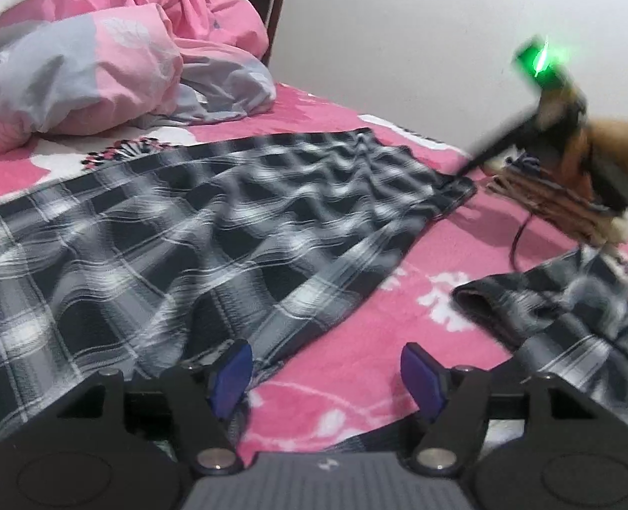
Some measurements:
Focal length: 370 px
Query: Between the surface at 541,120 and the pink floral bedspread located at 359,346, which is nearer the lens?
Result: the pink floral bedspread located at 359,346
Query: Which is farther away in this picture, the surface at 449,271 or the surface at 345,50?
Result: the surface at 345,50
Query: Please give distance of the pink floral bedspread located at 359,346 from the surface at 49,307. A rough figure will do.
Result: 16cm
Query: depth of the surface at 354,217
A rough figure will do.
Result: 29cm
Query: How far is the surface at 354,217 from the surface at 449,271? A rough figure will do.
Result: 9cm
Query: How long would a straight line from the surface at 345,50 to the surface at 541,120 be? A rough figure will do.
Result: 147cm
Query: How far are the surface at 127,156 and the surface at 51,213 from each other? A rough figure will do.
Result: 12cm
